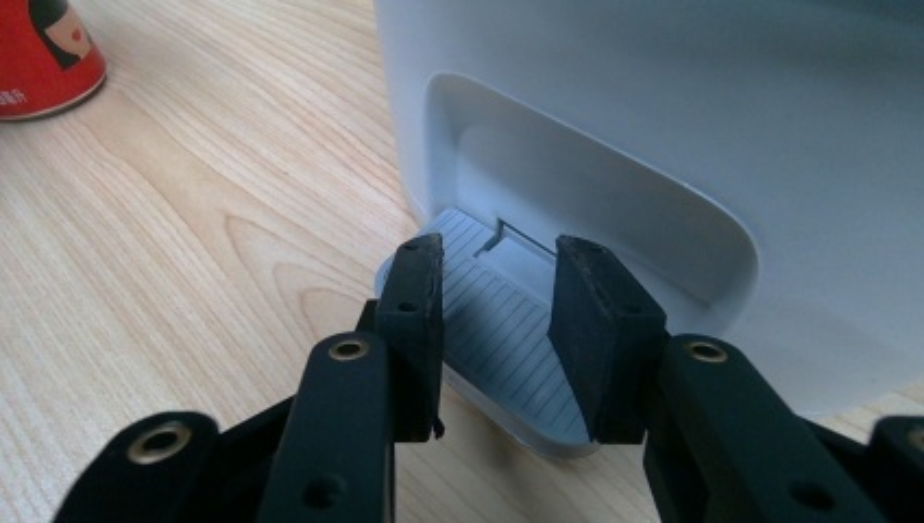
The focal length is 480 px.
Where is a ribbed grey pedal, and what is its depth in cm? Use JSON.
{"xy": [504, 373], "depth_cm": 9.3}
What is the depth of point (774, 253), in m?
0.077
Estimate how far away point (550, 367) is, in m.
0.094
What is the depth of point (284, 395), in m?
0.130
